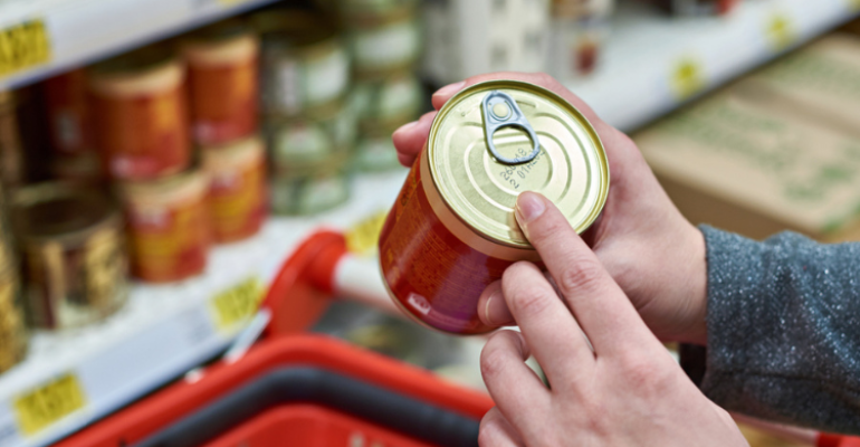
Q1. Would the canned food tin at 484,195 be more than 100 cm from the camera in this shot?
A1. No.

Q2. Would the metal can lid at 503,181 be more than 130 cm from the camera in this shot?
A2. No.

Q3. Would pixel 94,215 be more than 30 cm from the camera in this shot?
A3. Yes.

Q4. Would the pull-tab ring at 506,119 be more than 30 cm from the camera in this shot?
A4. Yes.

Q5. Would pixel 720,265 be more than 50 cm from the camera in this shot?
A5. Yes.

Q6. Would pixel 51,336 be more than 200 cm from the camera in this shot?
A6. No.

